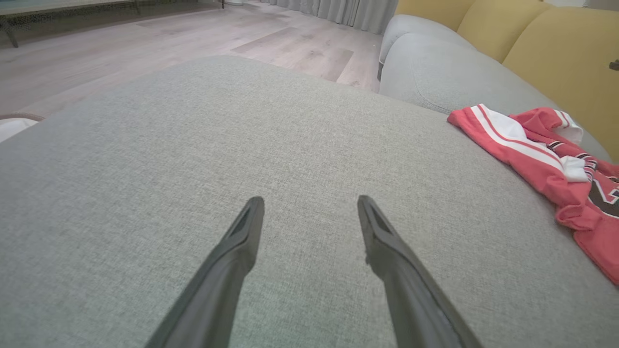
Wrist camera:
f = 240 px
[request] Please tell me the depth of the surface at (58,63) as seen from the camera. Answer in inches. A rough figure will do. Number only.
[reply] 40
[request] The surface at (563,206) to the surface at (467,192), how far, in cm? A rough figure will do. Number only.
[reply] 9
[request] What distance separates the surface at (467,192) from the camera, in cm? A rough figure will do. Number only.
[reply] 22
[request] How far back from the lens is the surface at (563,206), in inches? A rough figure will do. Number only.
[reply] 8
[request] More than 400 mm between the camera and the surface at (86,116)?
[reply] No.
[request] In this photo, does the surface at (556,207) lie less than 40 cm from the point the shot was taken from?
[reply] Yes.
